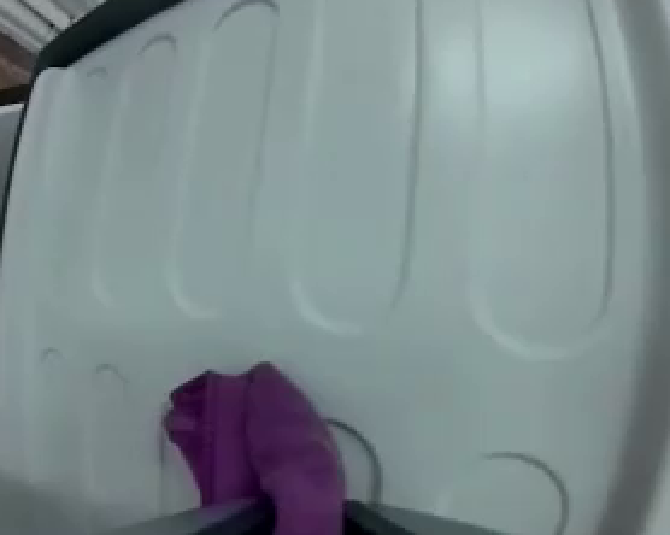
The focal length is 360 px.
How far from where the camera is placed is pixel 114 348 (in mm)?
155

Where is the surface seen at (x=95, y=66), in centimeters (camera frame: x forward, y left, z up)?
(19.1, 14.5, 13.1)

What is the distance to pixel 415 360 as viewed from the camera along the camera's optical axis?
0.11 metres

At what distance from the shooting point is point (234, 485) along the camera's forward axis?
0.10 metres

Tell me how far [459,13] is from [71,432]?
264 mm

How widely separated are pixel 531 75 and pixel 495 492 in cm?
12.6

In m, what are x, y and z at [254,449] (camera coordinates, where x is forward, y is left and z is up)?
(0.100, 0.024, -0.055)

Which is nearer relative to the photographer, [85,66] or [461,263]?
[461,263]

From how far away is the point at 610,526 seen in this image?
7.7 cm

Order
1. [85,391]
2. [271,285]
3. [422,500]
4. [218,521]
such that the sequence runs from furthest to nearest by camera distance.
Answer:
[85,391]
[271,285]
[422,500]
[218,521]

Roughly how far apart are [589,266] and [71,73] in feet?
0.98

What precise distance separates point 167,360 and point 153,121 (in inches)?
4.52

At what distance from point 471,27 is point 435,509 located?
15.4 cm

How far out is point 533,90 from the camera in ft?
0.33

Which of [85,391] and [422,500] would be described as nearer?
[422,500]

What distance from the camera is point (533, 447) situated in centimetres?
9.0

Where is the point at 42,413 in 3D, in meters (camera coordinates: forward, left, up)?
(0.173, 0.181, -0.085)

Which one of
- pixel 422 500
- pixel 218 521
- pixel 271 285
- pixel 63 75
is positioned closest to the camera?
pixel 218 521

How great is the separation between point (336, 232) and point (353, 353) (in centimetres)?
4.0

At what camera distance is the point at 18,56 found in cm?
155.0

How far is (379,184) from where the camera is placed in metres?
0.12

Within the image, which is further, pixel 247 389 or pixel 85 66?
pixel 85 66

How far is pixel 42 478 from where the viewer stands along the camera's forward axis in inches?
6.55
